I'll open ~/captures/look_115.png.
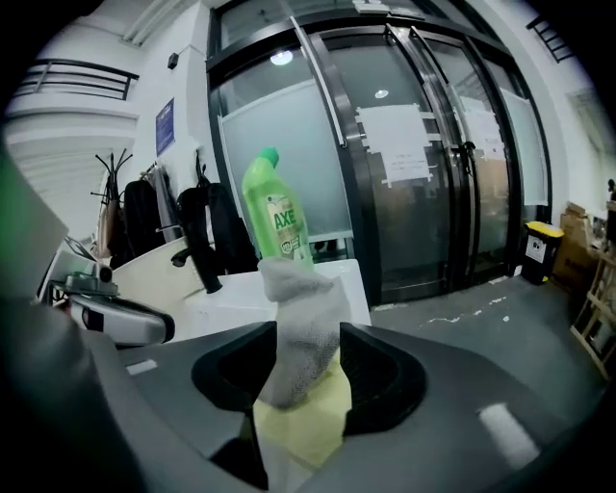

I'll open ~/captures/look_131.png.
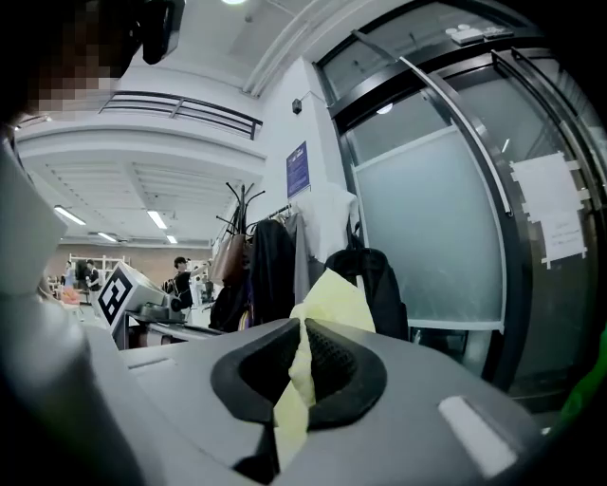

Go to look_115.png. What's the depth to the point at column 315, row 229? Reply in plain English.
Somewhere near 111.1 centimetres.
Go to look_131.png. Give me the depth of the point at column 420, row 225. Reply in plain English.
Depth: 75.7 centimetres.
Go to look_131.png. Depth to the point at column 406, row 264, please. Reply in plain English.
82.4 centimetres from the camera.
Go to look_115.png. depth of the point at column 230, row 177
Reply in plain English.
About 106.8 centimetres from the camera.
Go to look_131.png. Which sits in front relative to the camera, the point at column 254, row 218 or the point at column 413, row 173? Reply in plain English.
The point at column 413, row 173.
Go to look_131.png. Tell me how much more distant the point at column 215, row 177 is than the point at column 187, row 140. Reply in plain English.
The point at column 215, row 177 sits 80.9 centimetres further back.
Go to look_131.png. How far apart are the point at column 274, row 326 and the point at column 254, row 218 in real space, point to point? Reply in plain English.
Estimated: 192.5 centimetres.
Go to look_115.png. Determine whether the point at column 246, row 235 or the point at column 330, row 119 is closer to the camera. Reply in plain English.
The point at column 246, row 235 is nearer.
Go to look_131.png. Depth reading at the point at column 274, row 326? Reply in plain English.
I'd say 9.1 centimetres.
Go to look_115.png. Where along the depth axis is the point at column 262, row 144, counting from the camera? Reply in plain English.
It's about 95.9 centimetres away.
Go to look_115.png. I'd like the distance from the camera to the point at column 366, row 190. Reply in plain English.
Approximately 88.7 centimetres.
